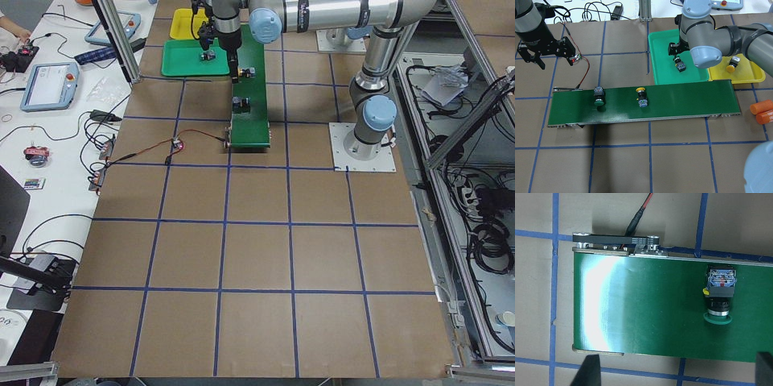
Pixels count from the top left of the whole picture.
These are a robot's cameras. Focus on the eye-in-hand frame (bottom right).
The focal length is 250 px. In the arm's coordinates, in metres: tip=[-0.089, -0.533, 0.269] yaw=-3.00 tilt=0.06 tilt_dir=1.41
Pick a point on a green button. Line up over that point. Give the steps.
Green button: pixel (720, 299)
Where the gripper would land: (667, 283)
Offset right in the picture: about 0.073 m
Offset up in the picture: about -0.024 m
Picture right, in the arm's axes = (cos(yaw), sin(yaw)) = (cos(-3.00), sin(-3.00)) = (-0.990, -0.141)
Picture up, in the arm's axes = (-sin(yaw), cos(yaw)) = (0.141, -0.990)
Move = offset right * picture right + offset up * picture up = 0.073 * (-0.990, -0.141) + (-0.024) * (0.141, -0.990) = (-0.076, 0.013) m
Goal = tip + move = (-0.089, -0.533) + (-0.076, 0.013) = (-0.165, -0.520) m
Length of the move = sqrt((-0.076)^2 + 0.013^2) = 0.077 m
Already lined up (within 0.02 m)? 0.077 >= 0.02, so no
